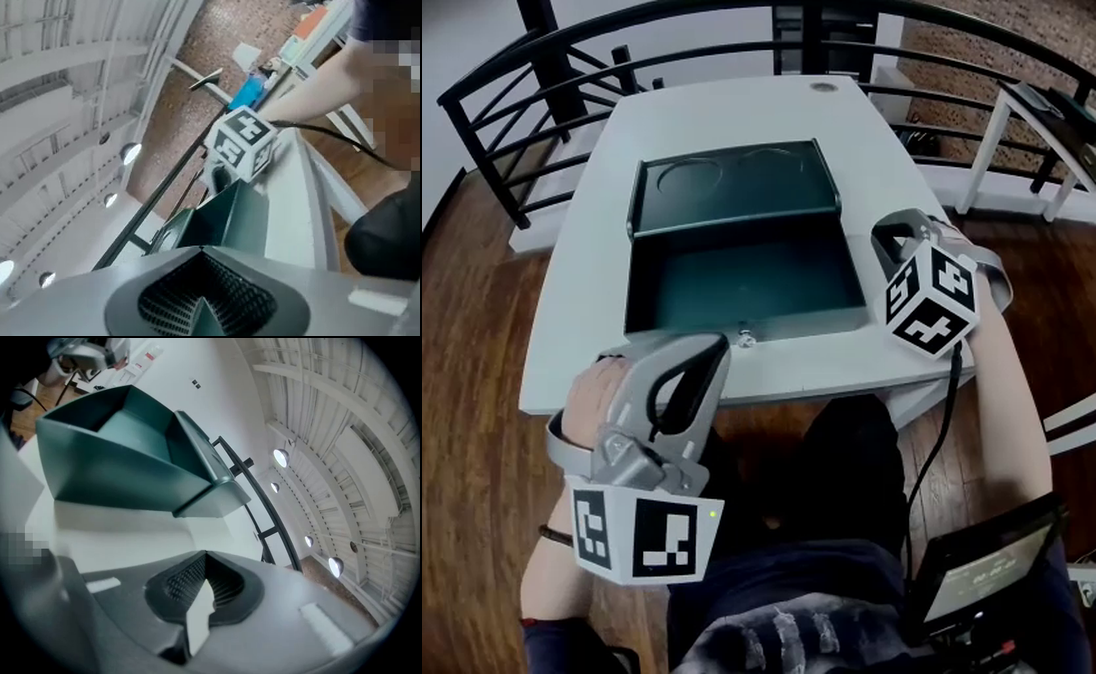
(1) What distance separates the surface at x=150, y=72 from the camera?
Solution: 3.52 m.
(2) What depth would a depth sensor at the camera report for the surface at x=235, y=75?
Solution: 3.43 m.
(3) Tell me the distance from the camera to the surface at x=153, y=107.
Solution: 4.15 m.
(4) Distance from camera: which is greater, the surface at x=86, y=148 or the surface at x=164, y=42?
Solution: The surface at x=164, y=42.
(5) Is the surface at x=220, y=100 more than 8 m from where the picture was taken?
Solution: No.
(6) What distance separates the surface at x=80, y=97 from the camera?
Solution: 1.99 m.
